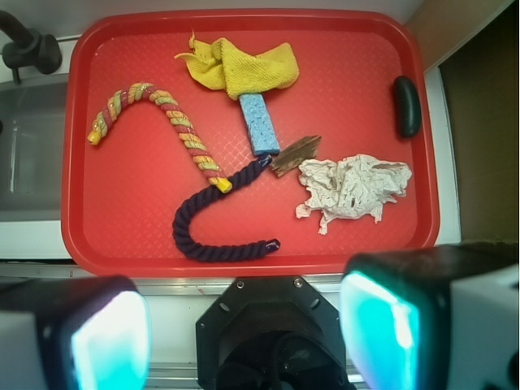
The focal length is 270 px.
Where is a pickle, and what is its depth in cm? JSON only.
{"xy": [407, 107], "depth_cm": 28.4}
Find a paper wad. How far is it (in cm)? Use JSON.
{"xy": [353, 188], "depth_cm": 26.1}
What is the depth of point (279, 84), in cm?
27.3
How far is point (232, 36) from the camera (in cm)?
30.8
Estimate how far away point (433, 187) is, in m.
0.28
